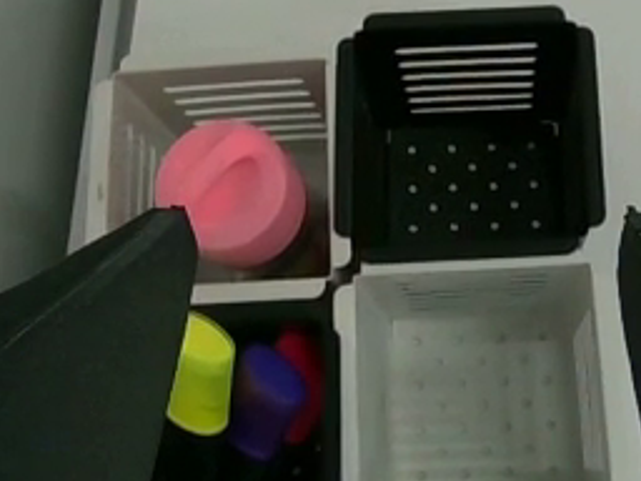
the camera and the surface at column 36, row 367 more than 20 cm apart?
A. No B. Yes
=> A
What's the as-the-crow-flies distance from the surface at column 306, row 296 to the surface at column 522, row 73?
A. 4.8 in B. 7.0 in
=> A
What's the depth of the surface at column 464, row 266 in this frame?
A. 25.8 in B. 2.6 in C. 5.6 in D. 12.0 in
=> D
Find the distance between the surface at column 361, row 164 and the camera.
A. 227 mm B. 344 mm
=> B
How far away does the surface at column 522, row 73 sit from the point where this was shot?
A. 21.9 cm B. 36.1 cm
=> B
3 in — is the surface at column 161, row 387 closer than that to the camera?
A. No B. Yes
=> A
